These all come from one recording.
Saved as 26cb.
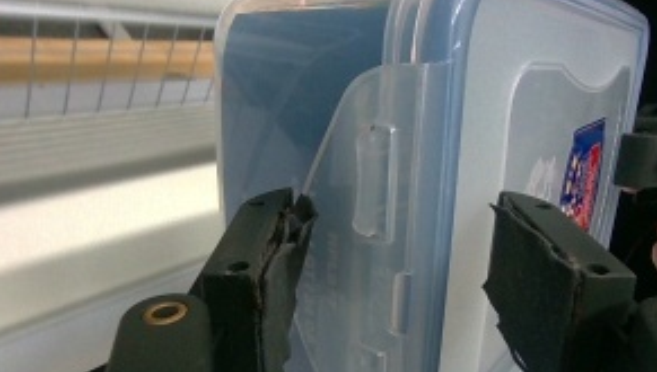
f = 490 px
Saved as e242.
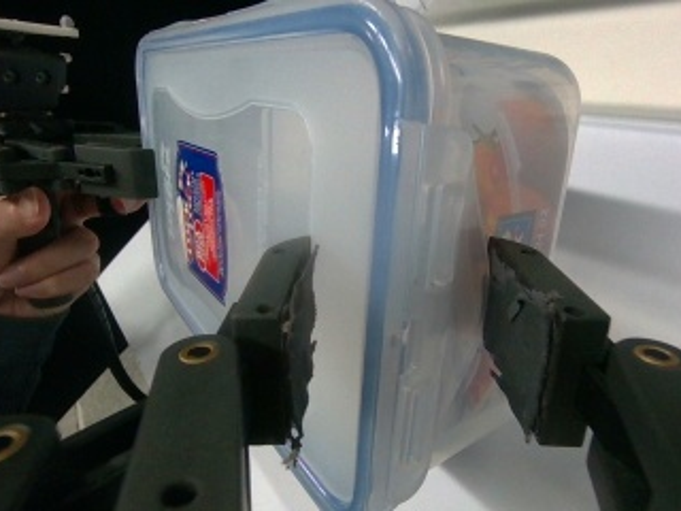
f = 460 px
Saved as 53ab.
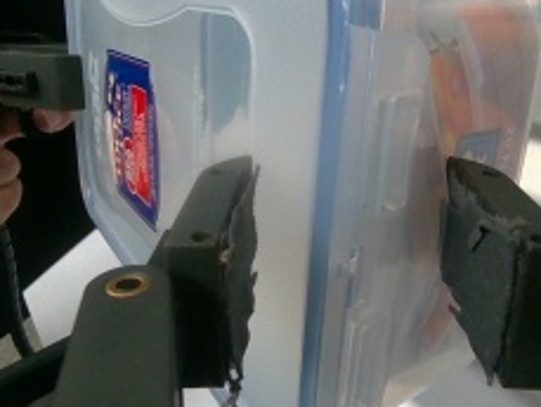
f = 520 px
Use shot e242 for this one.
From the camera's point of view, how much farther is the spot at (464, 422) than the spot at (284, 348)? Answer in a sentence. It's 5.5 centimeters farther away.
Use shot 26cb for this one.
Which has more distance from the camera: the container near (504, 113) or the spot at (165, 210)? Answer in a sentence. The spot at (165, 210) is farther.
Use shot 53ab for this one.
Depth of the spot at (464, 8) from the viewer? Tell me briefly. Roughly 9.7 centimeters.
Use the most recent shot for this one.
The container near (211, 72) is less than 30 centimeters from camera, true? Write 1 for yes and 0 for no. 1
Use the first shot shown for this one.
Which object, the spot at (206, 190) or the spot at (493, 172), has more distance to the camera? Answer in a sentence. That would be the spot at (206, 190).
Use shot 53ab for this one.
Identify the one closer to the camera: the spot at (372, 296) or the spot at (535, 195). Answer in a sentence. It looks like the spot at (372, 296) is nearer.
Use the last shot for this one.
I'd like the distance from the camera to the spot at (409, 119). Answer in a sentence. I'd estimate 8.7 centimeters.
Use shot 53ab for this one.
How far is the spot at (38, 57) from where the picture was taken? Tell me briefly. 20.9 centimeters.
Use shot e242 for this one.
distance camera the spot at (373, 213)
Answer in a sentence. I'd estimate 8.2 centimeters.
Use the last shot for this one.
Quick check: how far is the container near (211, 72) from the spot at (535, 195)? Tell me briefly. Around 27.2 centimeters, point to point.
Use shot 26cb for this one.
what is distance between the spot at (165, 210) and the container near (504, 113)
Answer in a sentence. I get 28.3 centimeters.
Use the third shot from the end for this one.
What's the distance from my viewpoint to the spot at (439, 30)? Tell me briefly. 8.7 centimeters from the camera.
